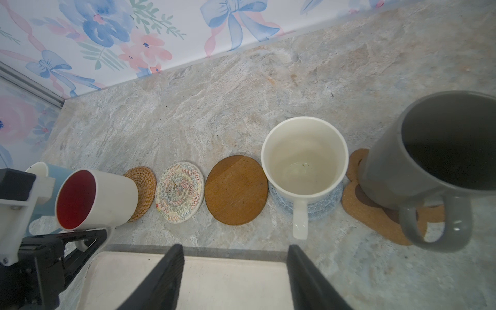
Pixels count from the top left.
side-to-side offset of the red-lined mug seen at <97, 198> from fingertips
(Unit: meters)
left by 0.193
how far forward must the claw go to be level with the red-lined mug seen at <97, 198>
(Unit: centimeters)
13.6
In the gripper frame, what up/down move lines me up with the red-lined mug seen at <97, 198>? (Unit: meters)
down by 0.075
